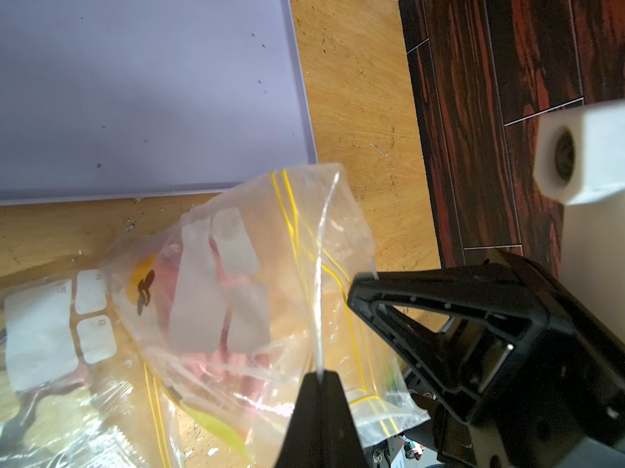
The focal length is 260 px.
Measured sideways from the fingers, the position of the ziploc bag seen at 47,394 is 15 cm to the left.
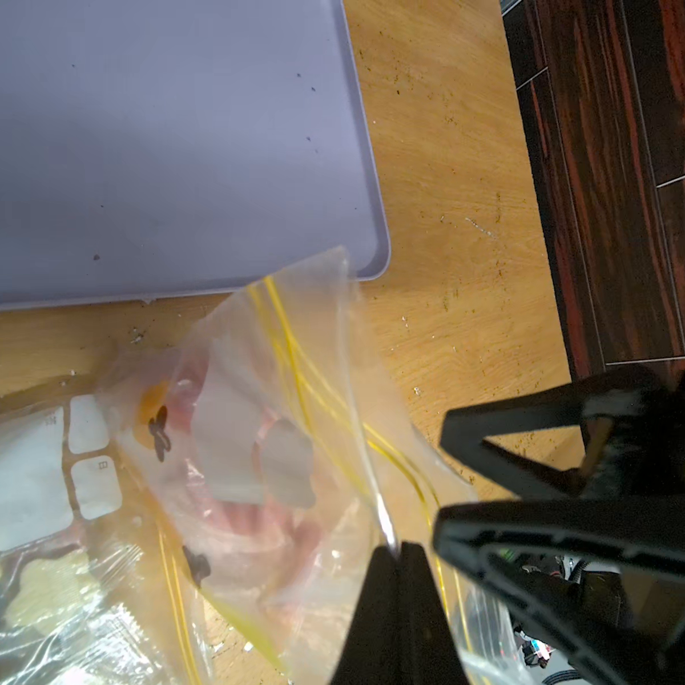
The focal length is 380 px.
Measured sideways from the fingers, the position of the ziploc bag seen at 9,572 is 16 cm to the left.
